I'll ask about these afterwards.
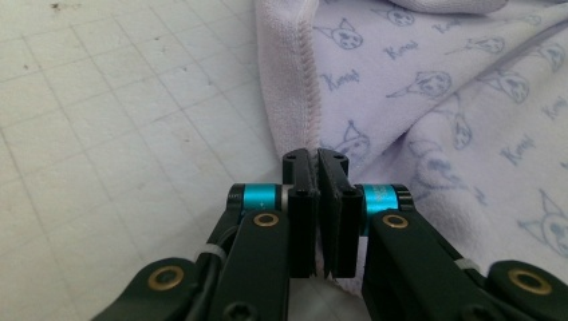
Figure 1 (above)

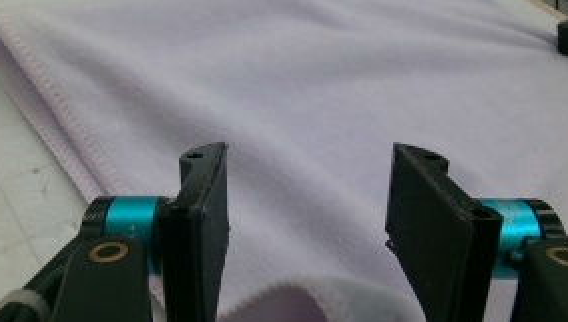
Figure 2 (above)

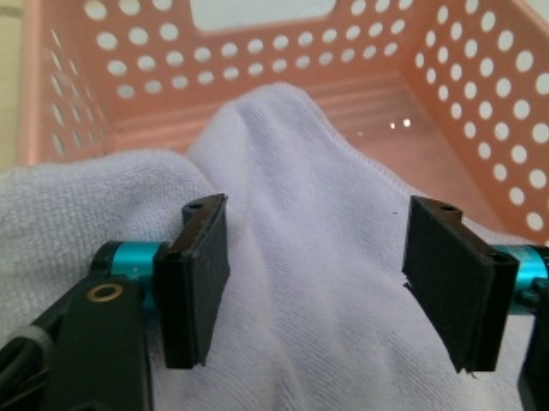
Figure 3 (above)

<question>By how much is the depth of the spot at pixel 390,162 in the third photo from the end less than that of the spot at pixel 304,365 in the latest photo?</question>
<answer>22mm</answer>
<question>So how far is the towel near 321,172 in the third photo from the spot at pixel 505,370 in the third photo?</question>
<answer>125mm</answer>
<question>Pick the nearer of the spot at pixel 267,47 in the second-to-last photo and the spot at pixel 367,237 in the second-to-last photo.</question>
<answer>the spot at pixel 367,237 in the second-to-last photo</answer>
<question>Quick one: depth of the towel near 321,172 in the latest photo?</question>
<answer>200mm</answer>
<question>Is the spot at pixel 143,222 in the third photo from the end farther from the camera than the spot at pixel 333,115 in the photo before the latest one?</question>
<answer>no</answer>
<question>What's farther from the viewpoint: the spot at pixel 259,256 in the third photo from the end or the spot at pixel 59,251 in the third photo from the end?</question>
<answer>the spot at pixel 59,251 in the third photo from the end</answer>
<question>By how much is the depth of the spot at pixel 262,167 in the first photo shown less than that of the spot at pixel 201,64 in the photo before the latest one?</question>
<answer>93mm</answer>
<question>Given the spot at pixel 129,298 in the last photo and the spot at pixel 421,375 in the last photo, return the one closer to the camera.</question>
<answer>the spot at pixel 129,298 in the last photo</answer>
